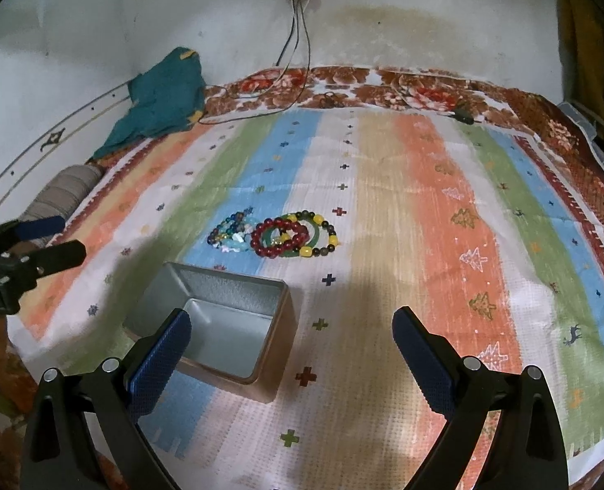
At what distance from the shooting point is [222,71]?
35.57 inches

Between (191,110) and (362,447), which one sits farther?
(191,110)

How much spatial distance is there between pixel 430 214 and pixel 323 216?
15.5 cm

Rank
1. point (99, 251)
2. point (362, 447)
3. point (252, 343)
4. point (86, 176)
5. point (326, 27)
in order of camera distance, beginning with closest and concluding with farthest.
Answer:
1. point (362, 447)
2. point (252, 343)
3. point (99, 251)
4. point (86, 176)
5. point (326, 27)

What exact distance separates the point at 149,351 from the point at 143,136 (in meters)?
0.97

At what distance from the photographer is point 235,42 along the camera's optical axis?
79.2 centimetres

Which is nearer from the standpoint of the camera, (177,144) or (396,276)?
(396,276)

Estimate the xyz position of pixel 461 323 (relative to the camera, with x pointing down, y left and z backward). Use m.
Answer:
(0.083, -0.169, -0.220)

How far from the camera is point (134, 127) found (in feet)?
2.38

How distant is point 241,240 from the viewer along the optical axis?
1.115ft

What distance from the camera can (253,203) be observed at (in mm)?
396

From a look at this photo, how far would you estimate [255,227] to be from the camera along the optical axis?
350mm

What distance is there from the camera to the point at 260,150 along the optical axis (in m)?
0.53

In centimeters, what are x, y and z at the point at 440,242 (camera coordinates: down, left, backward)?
(-0.2, -18.0, -29.6)

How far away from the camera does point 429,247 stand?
294 mm

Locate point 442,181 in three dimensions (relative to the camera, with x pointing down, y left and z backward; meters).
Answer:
(-0.107, -0.242, -0.378)

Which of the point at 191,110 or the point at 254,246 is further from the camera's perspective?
the point at 191,110

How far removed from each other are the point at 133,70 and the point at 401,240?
1.46 meters

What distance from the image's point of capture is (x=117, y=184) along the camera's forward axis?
0.54m

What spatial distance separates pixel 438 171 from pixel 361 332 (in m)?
0.34

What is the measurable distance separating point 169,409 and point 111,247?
12.62 inches

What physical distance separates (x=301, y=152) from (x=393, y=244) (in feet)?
0.95

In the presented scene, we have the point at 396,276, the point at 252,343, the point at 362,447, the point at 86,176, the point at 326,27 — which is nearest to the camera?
the point at 362,447
